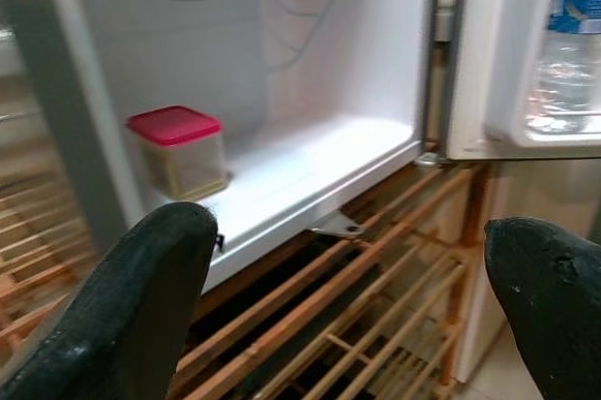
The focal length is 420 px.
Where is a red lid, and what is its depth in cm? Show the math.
Position in the image: (176, 124)
Opposite edges: (138, 134), (210, 116)
Size in pixels = √((210 − 138)² + (134 − 116)²) = 74 px
Actual size ≈ 6.6 cm
Distance from the camera = focal length × actual size ÷ size in pixels = 420 × 6.6 ÷ 74 = 37.5 cm
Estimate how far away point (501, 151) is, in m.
0.470
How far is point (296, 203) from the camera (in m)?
0.400
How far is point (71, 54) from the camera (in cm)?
22.2
